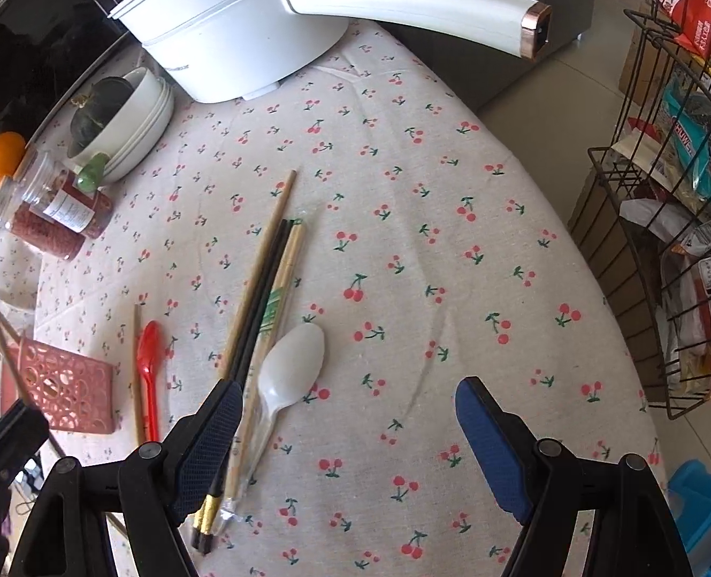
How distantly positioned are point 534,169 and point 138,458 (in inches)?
25.25

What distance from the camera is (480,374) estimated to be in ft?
0.526

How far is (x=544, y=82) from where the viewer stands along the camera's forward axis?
572 millimetres

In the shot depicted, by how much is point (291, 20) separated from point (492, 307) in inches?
11.45

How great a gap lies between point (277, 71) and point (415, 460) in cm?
34.2

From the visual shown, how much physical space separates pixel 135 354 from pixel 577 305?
322 mm

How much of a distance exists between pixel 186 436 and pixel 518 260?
181mm

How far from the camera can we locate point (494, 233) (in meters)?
0.184

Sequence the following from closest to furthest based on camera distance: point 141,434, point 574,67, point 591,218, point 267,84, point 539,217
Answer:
point 539,217 → point 141,434 → point 267,84 → point 591,218 → point 574,67

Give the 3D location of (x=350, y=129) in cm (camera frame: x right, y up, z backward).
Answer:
(-0.4, 12.8, -24.4)

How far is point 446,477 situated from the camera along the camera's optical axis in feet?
0.479

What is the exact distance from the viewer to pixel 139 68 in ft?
0.926

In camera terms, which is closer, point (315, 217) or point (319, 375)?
point (319, 375)

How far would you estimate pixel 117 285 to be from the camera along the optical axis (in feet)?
0.863

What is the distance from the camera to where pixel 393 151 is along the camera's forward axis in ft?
0.741

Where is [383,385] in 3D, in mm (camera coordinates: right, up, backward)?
(15, -53, -173)

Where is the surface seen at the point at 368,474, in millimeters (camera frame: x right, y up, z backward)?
(8, -100, -158)

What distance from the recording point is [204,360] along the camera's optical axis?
21.0 cm

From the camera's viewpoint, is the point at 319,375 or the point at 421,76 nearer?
the point at 319,375

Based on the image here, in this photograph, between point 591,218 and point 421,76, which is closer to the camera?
point 421,76

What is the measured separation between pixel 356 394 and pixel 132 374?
0.616ft

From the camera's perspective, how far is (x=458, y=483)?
0.469 feet

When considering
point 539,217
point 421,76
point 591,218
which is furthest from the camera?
point 591,218
